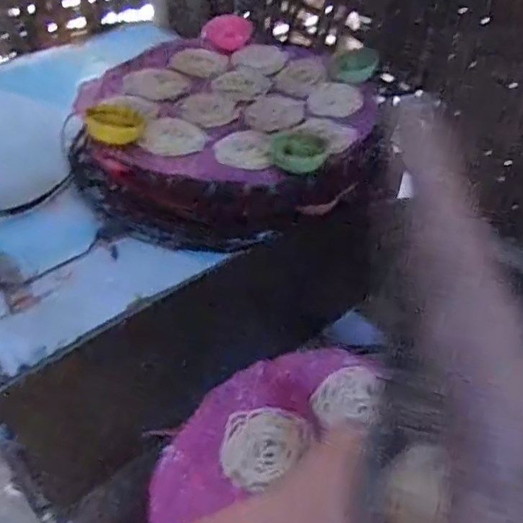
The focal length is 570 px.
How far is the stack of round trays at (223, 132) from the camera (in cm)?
69.0
